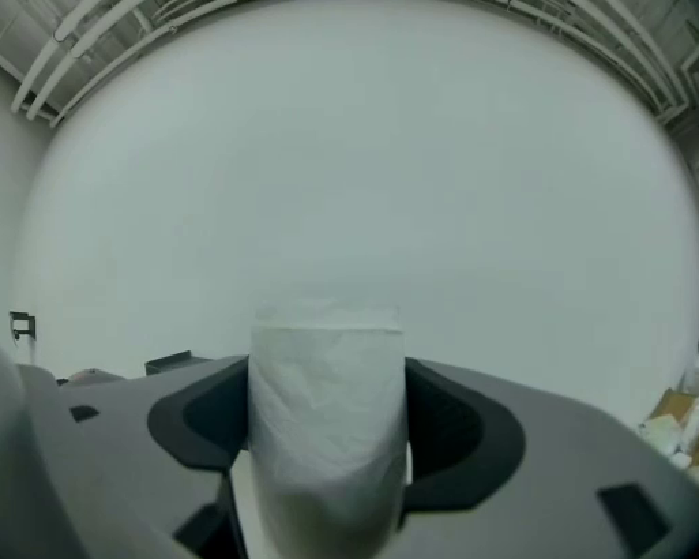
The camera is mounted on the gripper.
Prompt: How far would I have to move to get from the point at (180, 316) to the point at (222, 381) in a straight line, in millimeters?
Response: 320

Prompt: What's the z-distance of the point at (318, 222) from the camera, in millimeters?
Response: 305

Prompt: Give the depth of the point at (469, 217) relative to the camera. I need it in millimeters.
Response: 307

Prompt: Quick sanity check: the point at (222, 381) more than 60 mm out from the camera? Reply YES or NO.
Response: YES

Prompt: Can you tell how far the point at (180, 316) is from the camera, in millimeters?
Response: 286

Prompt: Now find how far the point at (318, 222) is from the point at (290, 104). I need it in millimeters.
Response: 256

